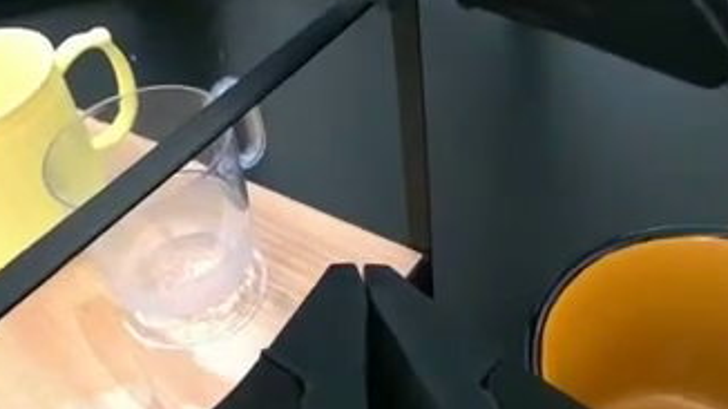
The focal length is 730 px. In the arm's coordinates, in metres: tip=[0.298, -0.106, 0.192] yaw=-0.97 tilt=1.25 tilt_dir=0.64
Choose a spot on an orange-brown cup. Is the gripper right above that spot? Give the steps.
Orange-brown cup: pixel (715, 334)
Spot straight below the gripper: below the image
Error right in the image ≈ 0.120 m
Error up in the image ≈ 0.090 m
Image right, in the arm's axes = (cos(yaw), sin(yaw)) = (cos(-0.97), sin(-0.97)) = (0.565, -0.825)
Image up, in the arm's axes = (-sin(yaw), cos(yaw)) = (0.825, 0.565)
Move = error right * image right + error up * image up = 0.120 * (0.565, -0.825) + 0.090 * (0.825, 0.565) = (0.142, -0.048) m
Goal = tip + move = (0.298, -0.106) + (0.142, -0.048) = (0.440, -0.154) m
Length of the move = sqrt(0.142^2 + (-0.048)^2) = 0.150 m
Lined up (within 0.02 m)? 0.150 >= 0.02, so no
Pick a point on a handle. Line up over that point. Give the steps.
Handle: pixel (94, 39)
Spot straight below the gripper: below the image
Error right in the image ≈ -0.121 m
Error up in the image ≈ 0.249 m
Image right, in the arm's axes = (cos(yaw), sin(yaw)) = (cos(-0.97), sin(-0.97)) = (0.565, -0.825)
Image up, in the arm's axes = (-sin(yaw), cos(yaw)) = (0.825, 0.565)
Move = error right * image right + error up * image up = -0.121 * (0.565, -0.825) + 0.249 * (0.825, 0.565) = (0.137, 0.241) m
Goal = tip + move = (0.298, -0.106) + (0.137, 0.241) = (0.435, 0.135) m
Length of the move = sqrt(0.137^2 + 0.241^2) = 0.277 m
Lined up before the move (within 0.02 m)? 0.277 >= 0.02, so no
